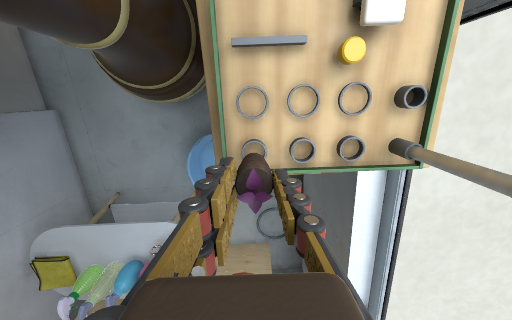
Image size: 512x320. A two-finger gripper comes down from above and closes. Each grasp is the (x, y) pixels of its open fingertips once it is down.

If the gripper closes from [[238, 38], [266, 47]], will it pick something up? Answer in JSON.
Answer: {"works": false, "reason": "too_narrow"}

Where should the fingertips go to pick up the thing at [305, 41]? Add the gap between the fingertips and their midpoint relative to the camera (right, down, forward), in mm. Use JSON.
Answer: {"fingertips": [[268, 56], [269, 28]], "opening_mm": 31, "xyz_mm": [16, -144, 250]}

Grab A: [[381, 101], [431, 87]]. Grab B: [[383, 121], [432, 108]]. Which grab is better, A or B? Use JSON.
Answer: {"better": "A", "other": "slips"}

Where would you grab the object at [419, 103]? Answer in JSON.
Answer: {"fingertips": [[402, 116], [411, 76]]}

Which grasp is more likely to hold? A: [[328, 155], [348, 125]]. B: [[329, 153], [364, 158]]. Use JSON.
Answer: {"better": "B", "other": "slips"}

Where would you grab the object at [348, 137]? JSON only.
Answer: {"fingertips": [[331, 142], [368, 148]]}

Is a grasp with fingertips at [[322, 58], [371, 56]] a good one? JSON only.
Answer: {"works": true}

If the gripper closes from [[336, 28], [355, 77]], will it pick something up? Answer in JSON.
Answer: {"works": true}

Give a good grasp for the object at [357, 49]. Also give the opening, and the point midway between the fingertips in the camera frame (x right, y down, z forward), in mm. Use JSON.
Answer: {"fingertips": [[341, 32], [352, 73]], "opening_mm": 49, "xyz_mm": [113, -131, 252]}

